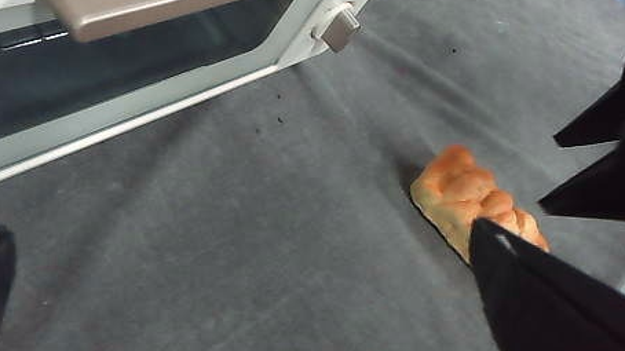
Robot, how far forward along the approach axis is the bread from your fingertips? No need to be exact. Answer in a sentence.
Along the gripper's pointing direction, the bread lies ahead of the fingertips by 30cm.
What side-to-side motion aligns the claw with the bread? No need to be exact. Answer in a sentence.
To line the gripper up with the bread, it needs to move 15cm to the right.
